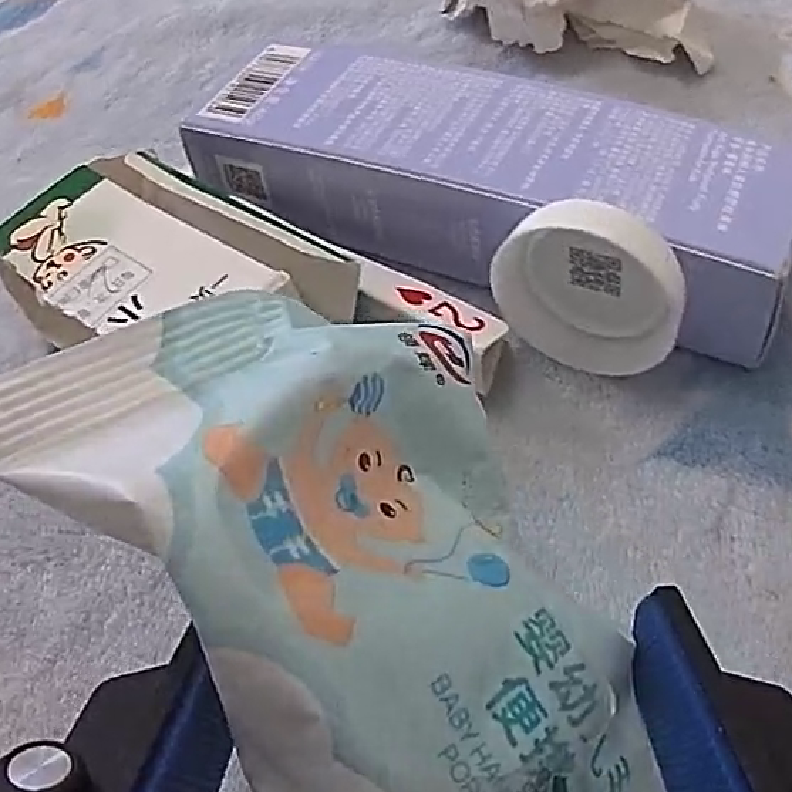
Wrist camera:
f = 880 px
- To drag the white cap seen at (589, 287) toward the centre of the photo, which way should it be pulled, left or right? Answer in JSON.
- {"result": "left"}
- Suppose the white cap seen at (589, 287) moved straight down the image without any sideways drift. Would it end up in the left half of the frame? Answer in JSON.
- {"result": "no"}
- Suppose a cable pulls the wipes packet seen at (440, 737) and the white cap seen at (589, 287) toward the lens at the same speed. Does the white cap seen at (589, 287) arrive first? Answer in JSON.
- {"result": "no"}
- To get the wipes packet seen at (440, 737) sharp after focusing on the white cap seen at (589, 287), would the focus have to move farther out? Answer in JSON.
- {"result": "no"}
